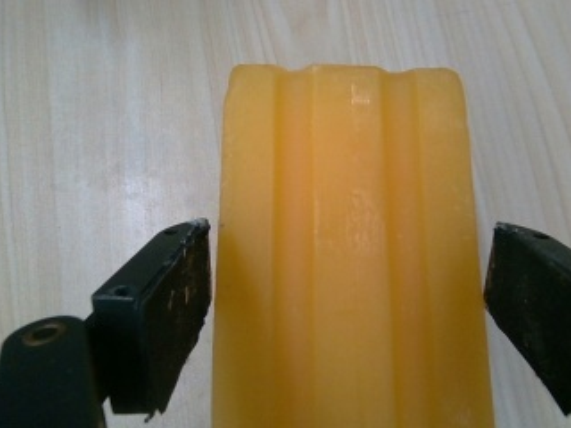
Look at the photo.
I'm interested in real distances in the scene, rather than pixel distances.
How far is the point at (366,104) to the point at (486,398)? 3 inches
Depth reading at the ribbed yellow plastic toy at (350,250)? 4 inches
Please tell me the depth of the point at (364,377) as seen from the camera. 4 inches
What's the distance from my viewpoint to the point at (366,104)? 4 inches
